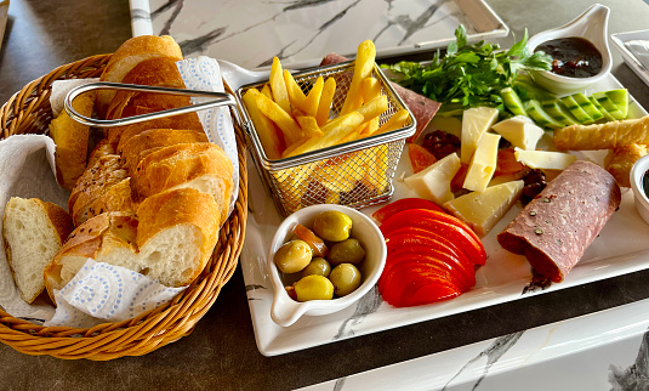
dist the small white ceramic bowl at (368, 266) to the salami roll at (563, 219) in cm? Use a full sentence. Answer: The direct distance between the small white ceramic bowl at (368, 266) and the salami roll at (563, 219) works out to 13.5 cm.
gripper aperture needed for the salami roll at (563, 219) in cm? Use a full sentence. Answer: In reality, the salami roll at (563, 219) is 4.8 cm wide.
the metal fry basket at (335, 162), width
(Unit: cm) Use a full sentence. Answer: Edge to edge, the metal fry basket at (335, 162) spans 11.1 cm.
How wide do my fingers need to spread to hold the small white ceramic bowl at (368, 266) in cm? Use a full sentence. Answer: The small white ceramic bowl at (368, 266) is approximately 6.7 cm in width.
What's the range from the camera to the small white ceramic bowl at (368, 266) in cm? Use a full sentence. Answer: The z-distance from the camera to the small white ceramic bowl at (368, 266) is 43.0 cm.
